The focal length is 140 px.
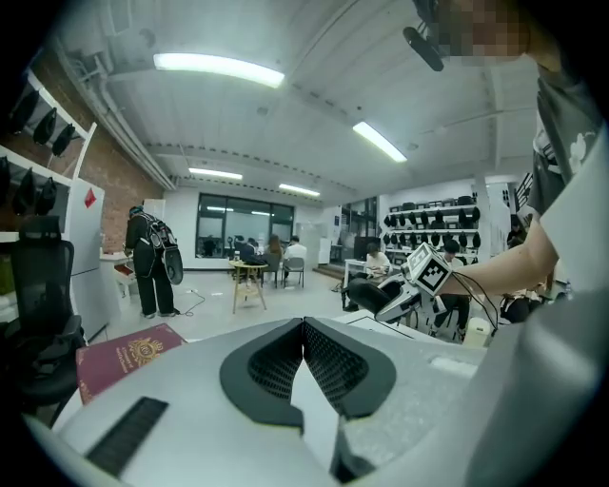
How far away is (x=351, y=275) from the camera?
9.765 ft

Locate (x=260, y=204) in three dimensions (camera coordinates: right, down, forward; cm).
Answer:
(-155.1, -139.9, 494.0)

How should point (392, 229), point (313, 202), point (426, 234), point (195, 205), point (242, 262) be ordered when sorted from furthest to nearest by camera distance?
point (313, 202) → point (195, 205) → point (392, 229) → point (426, 234) → point (242, 262)

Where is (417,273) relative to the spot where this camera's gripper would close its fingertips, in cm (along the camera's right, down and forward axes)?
(21.3, 0.4, 12.4)

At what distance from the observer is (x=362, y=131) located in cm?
148.2

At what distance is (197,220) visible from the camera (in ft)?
12.905

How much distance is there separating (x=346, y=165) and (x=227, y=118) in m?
2.540

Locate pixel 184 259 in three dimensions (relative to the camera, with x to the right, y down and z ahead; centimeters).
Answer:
(-372.6, 48.0, 372.3)

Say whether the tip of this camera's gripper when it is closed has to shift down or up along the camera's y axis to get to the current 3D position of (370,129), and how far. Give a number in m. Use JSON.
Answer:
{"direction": "up", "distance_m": 1.483}

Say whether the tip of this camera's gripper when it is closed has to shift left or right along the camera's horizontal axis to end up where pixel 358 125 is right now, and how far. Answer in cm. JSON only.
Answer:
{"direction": "right", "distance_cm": 65.4}

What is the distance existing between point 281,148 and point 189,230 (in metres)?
3.677

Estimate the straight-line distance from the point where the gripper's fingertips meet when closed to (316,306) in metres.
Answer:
2.510

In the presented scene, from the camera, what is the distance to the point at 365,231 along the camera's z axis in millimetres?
4798

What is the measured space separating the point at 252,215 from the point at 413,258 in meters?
5.092

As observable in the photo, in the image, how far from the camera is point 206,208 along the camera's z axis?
412.5cm

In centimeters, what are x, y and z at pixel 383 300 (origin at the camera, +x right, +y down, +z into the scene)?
(18.3, 13.0, 29.4)

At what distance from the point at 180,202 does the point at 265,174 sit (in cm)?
286.7

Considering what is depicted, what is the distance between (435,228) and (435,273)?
9.850 ft

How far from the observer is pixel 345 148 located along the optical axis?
238.6 cm

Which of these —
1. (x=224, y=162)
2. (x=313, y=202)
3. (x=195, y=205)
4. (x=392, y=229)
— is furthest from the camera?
(x=313, y=202)

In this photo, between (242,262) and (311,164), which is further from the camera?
(311,164)

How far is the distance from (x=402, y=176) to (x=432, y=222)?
4.904 ft

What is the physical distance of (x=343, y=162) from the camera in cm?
286.8

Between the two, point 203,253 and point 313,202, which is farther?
point 313,202

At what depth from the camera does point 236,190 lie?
4.458 m

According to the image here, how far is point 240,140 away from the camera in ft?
7.259

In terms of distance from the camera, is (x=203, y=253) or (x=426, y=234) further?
(x=203, y=253)
